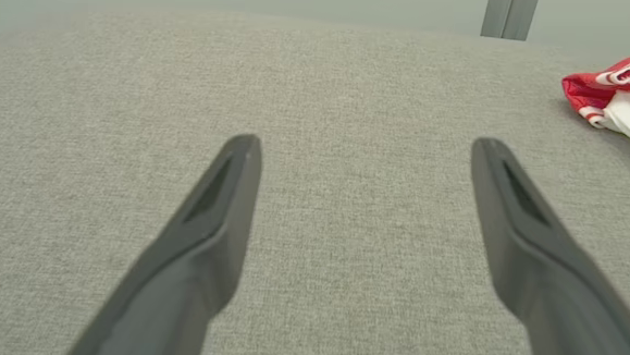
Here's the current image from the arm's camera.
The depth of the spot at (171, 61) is 400 millimeters.
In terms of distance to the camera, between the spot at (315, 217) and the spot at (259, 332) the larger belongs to the spot at (315, 217).
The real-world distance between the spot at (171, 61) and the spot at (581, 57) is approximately 362 millimeters.
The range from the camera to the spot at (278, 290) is 242 millimeters.
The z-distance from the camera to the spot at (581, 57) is 466 millimeters.
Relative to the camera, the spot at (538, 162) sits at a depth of 315 millimeters.
